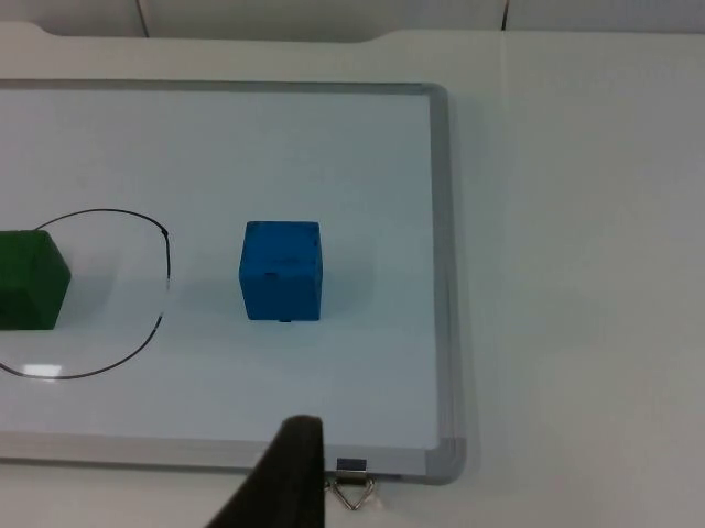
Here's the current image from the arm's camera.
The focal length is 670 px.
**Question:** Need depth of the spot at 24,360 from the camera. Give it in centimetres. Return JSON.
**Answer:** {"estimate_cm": 45.4}

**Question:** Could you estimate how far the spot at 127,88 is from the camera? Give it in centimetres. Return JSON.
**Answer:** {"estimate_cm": 65.3}

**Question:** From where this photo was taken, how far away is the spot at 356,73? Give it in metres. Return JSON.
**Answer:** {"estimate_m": 0.667}

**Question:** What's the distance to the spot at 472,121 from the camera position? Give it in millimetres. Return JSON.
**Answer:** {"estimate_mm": 610}

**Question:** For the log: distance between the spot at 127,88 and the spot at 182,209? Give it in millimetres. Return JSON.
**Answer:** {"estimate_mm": 189}

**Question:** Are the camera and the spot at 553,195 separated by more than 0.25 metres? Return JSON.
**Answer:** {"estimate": true}

